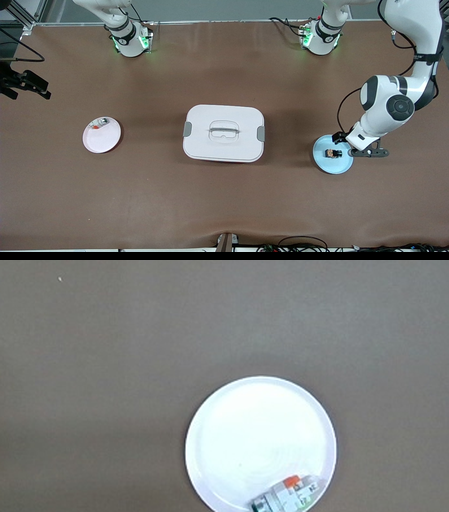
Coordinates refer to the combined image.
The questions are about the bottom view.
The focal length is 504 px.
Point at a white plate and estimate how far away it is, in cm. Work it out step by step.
Position in the image: (235, 435)
Edges: (185, 451), (336, 451)
Size in the image = 336 − 185 = 151 px
Actual size ≈ 18.7 cm
Depth = focal length × actual size ÷ size in the image = 504 × 18.7 ÷ 151 = 62.4 cm
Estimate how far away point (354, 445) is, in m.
0.63
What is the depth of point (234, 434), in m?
0.62
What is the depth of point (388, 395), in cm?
62.7
